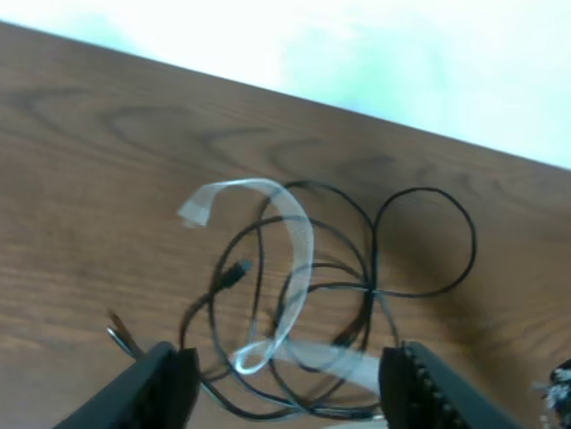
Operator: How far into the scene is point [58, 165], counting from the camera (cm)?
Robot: 45.9
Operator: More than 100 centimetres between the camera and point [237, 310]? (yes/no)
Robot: no
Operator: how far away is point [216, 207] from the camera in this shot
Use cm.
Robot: 51.3
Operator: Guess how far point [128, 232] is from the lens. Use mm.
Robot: 461
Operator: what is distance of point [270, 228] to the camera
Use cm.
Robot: 53.1
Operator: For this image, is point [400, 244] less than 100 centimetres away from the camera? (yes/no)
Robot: yes
